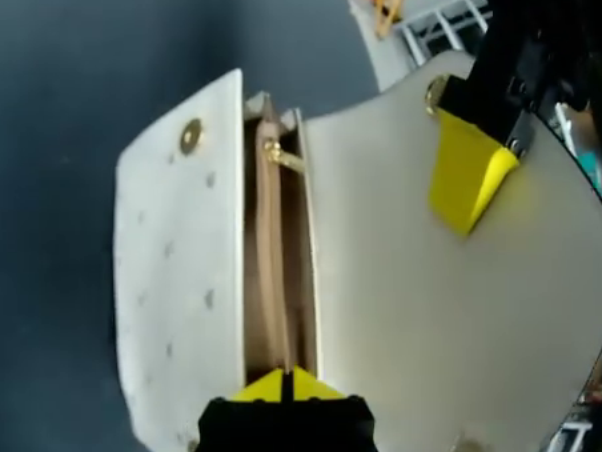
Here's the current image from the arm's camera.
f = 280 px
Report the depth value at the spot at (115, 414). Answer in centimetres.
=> 15.0
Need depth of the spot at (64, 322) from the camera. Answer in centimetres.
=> 14.4
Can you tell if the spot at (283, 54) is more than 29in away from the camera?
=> no
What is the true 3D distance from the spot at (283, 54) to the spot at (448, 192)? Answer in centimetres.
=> 32.9
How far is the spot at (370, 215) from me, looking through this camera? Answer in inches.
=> 5.0
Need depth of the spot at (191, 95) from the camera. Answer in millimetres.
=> 239
